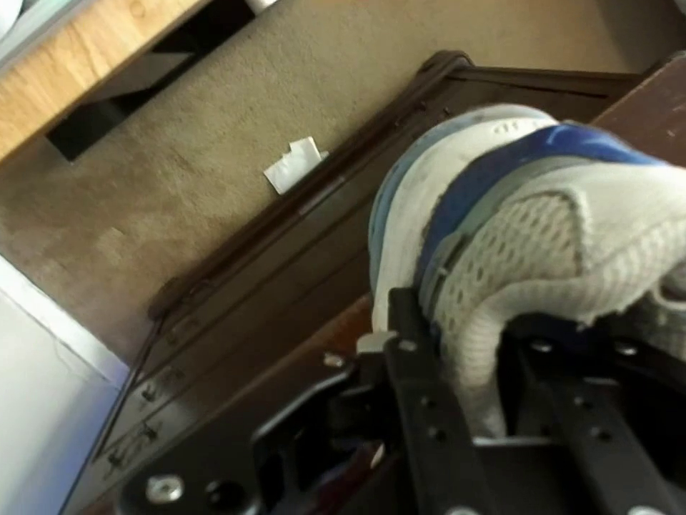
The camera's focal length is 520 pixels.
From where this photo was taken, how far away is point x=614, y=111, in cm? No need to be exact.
Approximately 48 centimeters.

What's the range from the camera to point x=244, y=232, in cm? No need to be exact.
Approximately 116 centimeters.

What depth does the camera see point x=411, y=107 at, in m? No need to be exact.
Approximately 1.04 meters.

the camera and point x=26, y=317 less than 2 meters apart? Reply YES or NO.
YES.

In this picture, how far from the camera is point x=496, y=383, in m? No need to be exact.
Approximately 0.12 meters.

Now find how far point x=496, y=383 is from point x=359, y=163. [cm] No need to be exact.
Approximately 91 centimeters.

